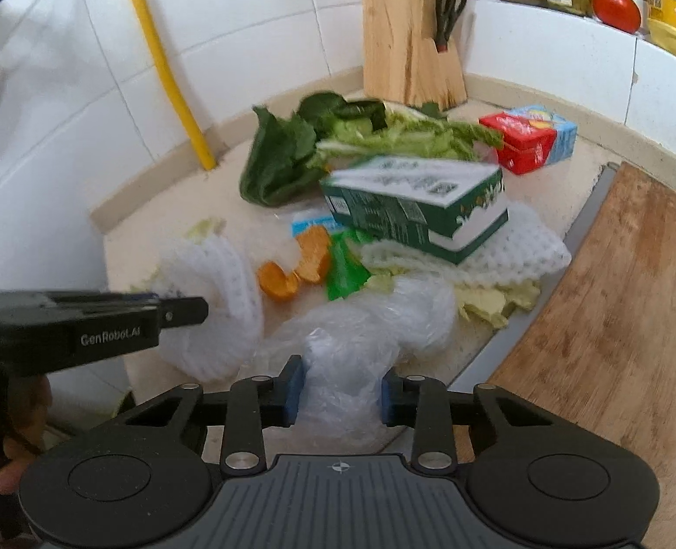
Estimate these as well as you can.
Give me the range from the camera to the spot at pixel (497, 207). Around 17.0cm.
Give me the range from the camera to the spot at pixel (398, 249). Around 20.4cm.
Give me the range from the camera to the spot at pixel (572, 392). Around 12.3cm.
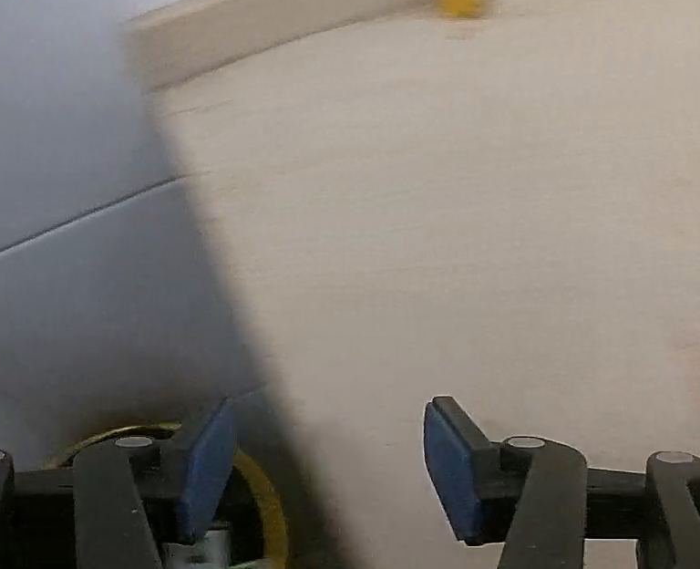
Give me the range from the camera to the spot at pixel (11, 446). Around 53.6cm.
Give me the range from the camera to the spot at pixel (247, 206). Around 28.8cm.
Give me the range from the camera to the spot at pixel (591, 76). Around 32.1cm.
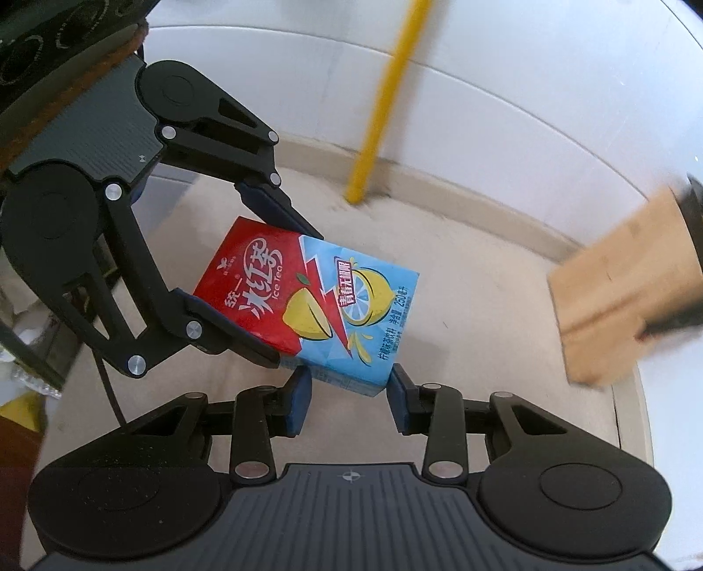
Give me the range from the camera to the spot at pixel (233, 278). Around 15.7cm.
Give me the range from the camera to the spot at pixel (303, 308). Around 15.3cm.
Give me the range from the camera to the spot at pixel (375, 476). Around 5.4cm.
